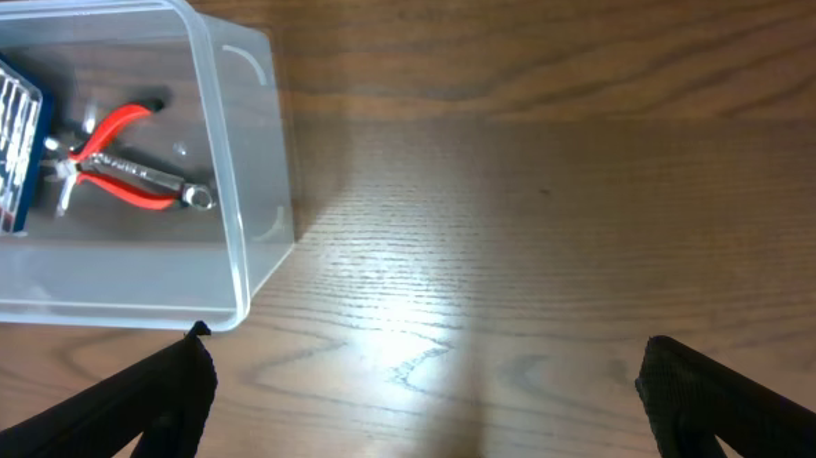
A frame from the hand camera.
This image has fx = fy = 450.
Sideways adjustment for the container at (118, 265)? Left by 0.25 meters
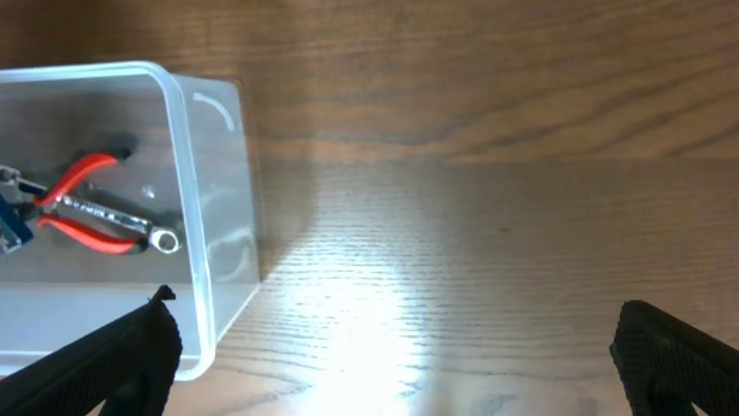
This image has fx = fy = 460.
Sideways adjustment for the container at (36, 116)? Left by 0.28 meters
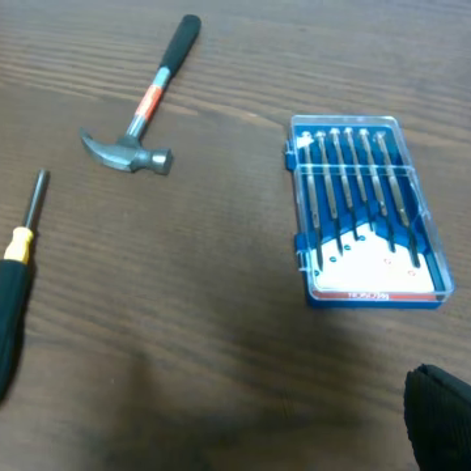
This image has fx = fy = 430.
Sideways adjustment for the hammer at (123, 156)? Left by 0.05 meters
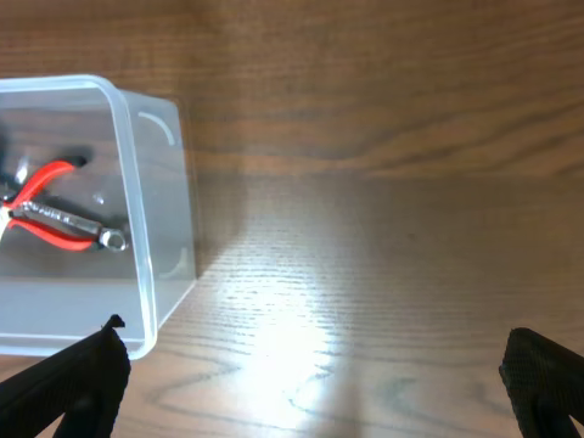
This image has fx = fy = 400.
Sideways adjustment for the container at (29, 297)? Left by 0.26 meters
